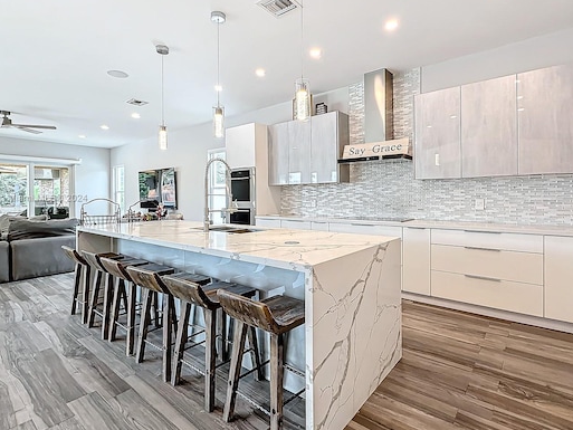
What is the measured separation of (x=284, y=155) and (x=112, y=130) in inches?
193

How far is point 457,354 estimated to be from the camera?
2371 mm

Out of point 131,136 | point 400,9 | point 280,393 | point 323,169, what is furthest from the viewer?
point 131,136

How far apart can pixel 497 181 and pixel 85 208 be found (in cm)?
1027

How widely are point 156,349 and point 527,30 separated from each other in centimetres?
435

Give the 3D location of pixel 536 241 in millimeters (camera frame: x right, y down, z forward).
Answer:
(2142, 225, 2622)

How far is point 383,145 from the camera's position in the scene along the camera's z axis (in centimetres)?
373

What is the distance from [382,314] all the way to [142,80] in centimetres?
421

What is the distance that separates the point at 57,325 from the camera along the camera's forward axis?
10.3ft

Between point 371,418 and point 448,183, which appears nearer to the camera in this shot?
point 371,418

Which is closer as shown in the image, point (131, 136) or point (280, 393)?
point (280, 393)

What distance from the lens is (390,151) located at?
3.66 m

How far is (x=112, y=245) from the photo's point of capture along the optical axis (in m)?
3.65

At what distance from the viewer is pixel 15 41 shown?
10.6 feet

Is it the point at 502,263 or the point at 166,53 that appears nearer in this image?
the point at 502,263

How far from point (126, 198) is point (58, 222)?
4.41m

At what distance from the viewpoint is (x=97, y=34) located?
3.03m

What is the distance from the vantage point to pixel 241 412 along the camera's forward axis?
6.04 feet

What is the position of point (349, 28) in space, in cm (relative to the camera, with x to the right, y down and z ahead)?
(59, -175, 285)

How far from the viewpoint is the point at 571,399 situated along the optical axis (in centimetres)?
182

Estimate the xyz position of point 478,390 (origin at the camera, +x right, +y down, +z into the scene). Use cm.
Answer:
(118, 107, 195)

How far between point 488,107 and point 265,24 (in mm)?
2318

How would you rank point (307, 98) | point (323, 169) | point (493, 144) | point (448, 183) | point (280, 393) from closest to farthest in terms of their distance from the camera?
point (280, 393) < point (307, 98) < point (493, 144) < point (448, 183) < point (323, 169)
